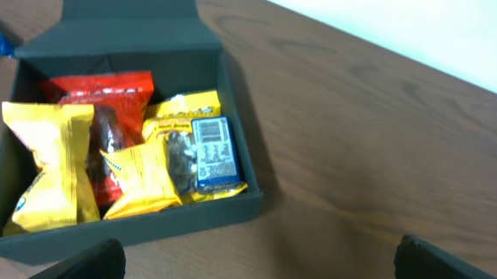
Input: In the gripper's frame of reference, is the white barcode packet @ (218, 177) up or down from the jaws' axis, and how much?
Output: Down: 0.050 m.
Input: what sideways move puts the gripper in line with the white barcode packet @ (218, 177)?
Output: Left: 0.035 m.
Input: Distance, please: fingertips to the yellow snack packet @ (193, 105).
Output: About 0.276 m.
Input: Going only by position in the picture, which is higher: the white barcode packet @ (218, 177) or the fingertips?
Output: The white barcode packet @ (218, 177).
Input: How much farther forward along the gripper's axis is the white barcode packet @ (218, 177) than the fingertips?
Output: About 0.146 m.
